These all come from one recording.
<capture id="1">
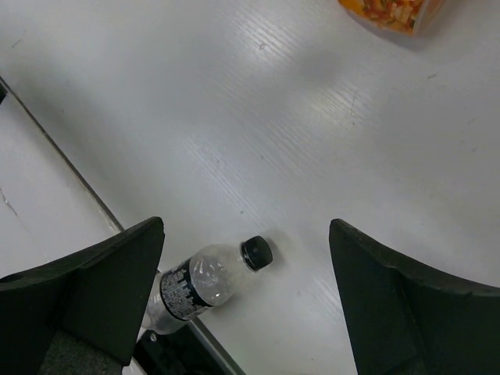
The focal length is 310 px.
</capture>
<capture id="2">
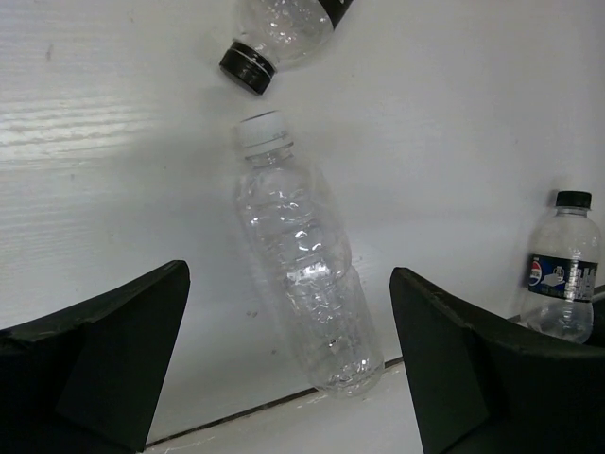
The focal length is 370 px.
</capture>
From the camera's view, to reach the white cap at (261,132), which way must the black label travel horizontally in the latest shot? left
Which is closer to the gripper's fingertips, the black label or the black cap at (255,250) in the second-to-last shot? black cap
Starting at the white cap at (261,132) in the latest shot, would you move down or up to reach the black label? down
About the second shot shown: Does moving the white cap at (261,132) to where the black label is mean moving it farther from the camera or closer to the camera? farther
